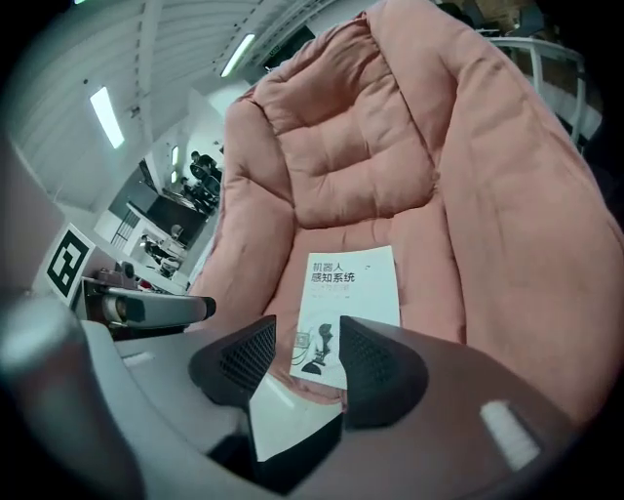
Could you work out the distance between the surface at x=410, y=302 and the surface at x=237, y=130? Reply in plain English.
The Euclidean distance from the surface at x=410, y=302 to the surface at x=237, y=130 measures 0.589 m.

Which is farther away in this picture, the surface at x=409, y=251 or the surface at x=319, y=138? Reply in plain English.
Of the two, the surface at x=409, y=251 and the surface at x=319, y=138, the farther is the surface at x=319, y=138.

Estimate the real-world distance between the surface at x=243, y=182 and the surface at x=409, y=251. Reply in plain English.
The estimated distance from the surface at x=409, y=251 to the surface at x=243, y=182 is 0.421 m.

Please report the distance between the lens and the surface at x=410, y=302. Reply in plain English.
Looking through the camera, the surface at x=410, y=302 is about 0.201 m away.

